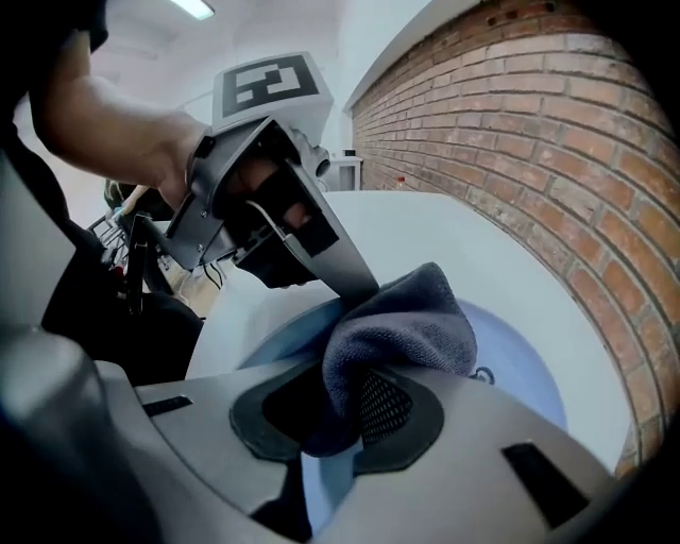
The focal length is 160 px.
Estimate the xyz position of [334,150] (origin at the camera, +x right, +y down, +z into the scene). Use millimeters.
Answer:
(-95, -1769, 2007)

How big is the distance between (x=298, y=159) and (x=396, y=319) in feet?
0.349

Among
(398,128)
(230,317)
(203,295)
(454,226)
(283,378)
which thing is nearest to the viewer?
(283,378)

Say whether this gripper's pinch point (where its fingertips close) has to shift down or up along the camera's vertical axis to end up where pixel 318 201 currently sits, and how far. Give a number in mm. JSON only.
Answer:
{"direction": "up", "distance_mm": 91}

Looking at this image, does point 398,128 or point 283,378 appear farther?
point 398,128

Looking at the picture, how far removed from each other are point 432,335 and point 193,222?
16.4cm

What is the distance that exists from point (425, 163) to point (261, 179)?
80.1cm

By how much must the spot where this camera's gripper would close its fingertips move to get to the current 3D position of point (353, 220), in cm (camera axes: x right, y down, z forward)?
(3.3, -16.1, 22.0)

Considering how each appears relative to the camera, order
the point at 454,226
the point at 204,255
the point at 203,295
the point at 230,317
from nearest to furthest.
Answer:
the point at 204,255 < the point at 230,317 < the point at 454,226 < the point at 203,295

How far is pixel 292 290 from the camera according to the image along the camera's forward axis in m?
0.183

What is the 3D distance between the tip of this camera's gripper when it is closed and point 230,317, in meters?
0.128

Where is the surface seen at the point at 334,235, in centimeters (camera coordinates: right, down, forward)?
(-0.4, -2.1, 8.9)

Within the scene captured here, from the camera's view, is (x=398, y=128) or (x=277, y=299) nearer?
(x=277, y=299)

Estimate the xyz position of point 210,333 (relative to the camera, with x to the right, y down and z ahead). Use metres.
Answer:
(-0.141, 0.067, 0.140)

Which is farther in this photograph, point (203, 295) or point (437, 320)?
point (203, 295)

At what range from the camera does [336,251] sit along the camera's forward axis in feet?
0.303

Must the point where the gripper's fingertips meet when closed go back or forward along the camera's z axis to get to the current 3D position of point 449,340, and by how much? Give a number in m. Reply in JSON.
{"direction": "back", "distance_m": 0.021}

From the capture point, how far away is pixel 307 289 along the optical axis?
18.4cm

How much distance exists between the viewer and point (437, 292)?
10.0 centimetres

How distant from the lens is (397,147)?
0.791 metres

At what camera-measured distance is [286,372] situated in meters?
0.070

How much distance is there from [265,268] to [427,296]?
135 millimetres

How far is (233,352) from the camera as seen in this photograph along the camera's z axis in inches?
4.97

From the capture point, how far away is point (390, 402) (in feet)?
0.200

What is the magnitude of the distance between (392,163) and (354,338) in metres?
1.150

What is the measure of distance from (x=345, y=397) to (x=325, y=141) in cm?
268.3

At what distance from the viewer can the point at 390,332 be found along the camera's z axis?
8.2cm
